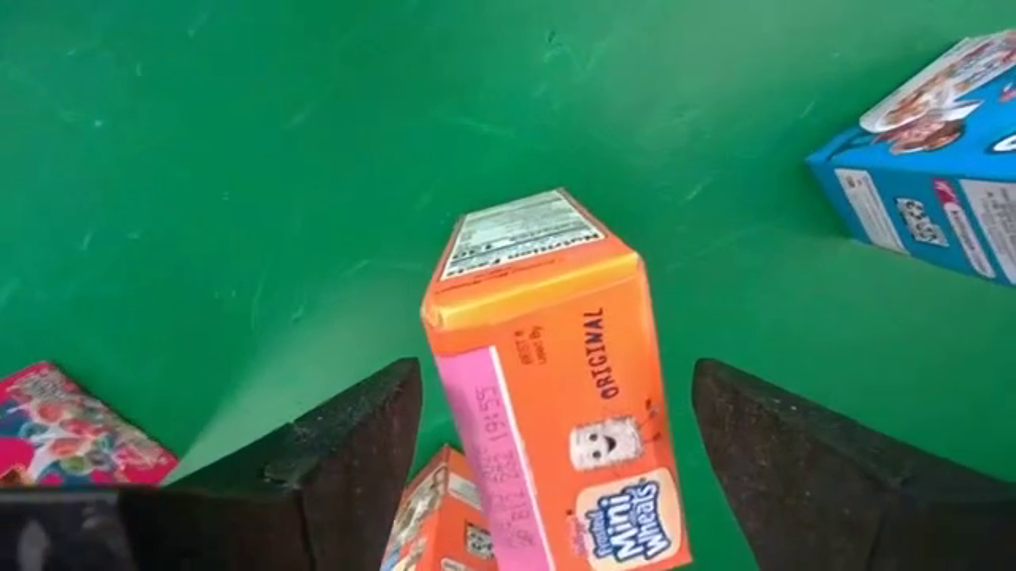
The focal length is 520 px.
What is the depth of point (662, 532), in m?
0.11
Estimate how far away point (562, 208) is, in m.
0.15
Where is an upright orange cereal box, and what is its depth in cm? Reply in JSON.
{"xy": [556, 416], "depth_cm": 9.8}
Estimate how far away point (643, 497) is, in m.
0.10
